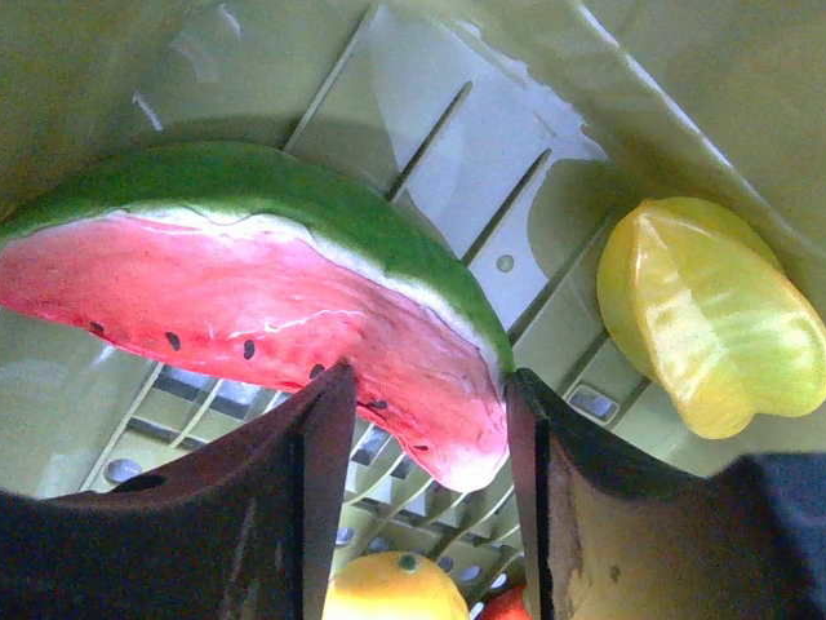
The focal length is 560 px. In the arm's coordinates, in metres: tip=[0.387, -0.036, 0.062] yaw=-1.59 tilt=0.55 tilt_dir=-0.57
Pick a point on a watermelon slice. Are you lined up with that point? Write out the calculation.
Watermelon slice: at (209, 252)
Going straight down, the gripper lands at: (428, 377)
Offset right in the picture ≈ -0.048 m
Offset up in the picture ≈ 0.041 m
Picture right, in the arm's axes = (cos(yaw), sin(yaw)) = (cos(-1.59), sin(-1.59)) = (-0.019, -1.000)
Picture up, in the arm's axes = (-sin(yaw), cos(yaw)) = (1.000, -0.019)
Move = offset right × picture right + offset up × picture up = -0.048 × (-0.019, -1.000) + 0.041 × (1.000, -0.019) = (0.042, 0.047) m
Target = tip + move = (0.387, -0.036) + (0.042, 0.047) = (0.429, 0.011) m
Distance to move = √(0.042² + 0.047²) = 0.063 m
Lined up (within 0.02 m)? 0.063 ≥ 0.02, so no
